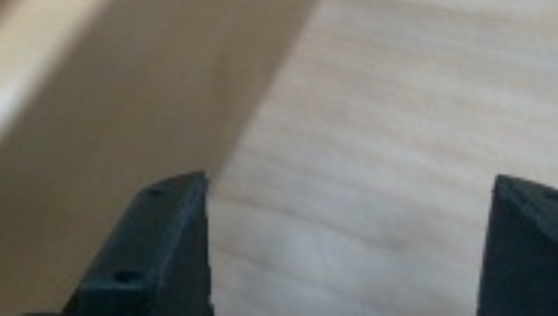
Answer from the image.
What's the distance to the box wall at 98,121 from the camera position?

~10.7 centimeters.

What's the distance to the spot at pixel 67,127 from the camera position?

~10.0 centimeters.

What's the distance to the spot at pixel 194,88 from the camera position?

~13.8 centimeters.

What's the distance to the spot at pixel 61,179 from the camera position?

~10.2 centimeters.

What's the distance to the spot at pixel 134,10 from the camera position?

~10.8 centimeters.

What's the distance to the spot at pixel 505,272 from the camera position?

~9.2 centimeters.

